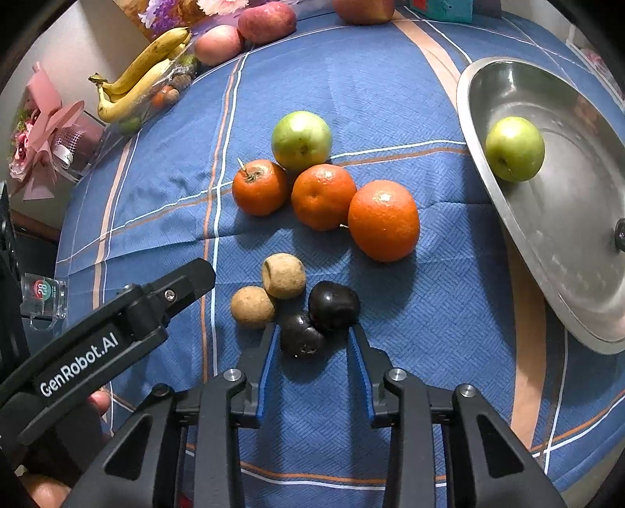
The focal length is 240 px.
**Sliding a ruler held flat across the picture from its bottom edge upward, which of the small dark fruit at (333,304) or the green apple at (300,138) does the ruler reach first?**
The small dark fruit

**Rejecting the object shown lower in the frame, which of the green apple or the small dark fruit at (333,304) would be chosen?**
The green apple

